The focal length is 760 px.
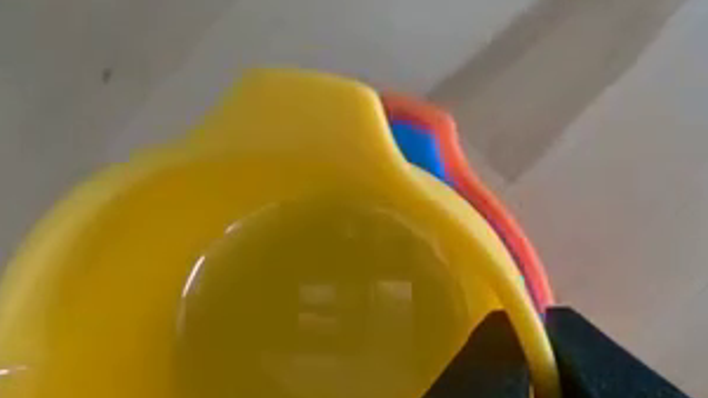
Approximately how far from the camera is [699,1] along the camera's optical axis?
18.2cm

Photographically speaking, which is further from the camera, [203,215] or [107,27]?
[107,27]

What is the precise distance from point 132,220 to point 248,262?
2.2 cm

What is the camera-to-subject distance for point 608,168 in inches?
7.29

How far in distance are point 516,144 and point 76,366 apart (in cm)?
11.4

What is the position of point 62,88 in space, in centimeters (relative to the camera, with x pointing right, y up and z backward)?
(-7.3, 2.8, -20.5)

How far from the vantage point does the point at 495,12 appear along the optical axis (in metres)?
0.190

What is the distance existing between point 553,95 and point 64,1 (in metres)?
0.126

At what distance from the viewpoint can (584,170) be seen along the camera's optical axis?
7.33 inches

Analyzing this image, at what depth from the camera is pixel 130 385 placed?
0.125 meters

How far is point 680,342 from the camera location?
0.182 m

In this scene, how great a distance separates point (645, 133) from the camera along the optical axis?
184 mm

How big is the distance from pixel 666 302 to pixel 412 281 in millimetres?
90

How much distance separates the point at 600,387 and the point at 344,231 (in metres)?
0.060

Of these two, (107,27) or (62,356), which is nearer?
(62,356)

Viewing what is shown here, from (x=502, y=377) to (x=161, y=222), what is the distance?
63 mm

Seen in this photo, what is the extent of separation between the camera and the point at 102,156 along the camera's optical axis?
20.4 centimetres

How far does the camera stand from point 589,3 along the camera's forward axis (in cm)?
18.6

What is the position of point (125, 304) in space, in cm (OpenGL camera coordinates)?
(-3.5, -1.7, -12.4)

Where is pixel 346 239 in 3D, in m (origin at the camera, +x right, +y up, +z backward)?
(-0.001, -0.007, -0.128)

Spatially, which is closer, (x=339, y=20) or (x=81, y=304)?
(x=81, y=304)
